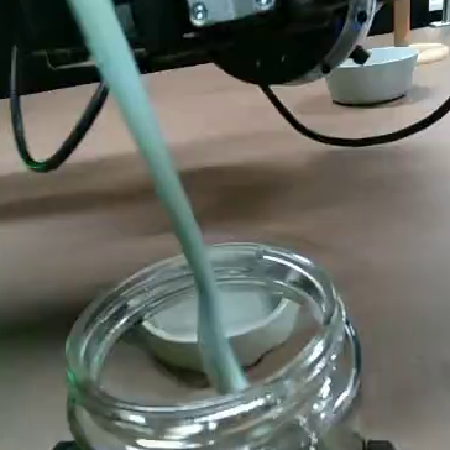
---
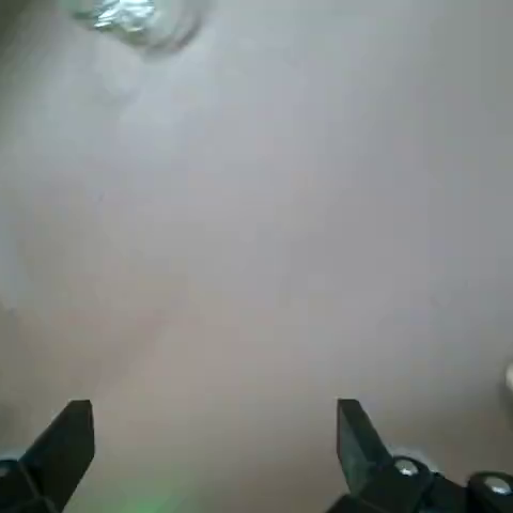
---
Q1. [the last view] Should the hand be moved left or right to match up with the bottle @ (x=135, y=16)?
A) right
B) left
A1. B

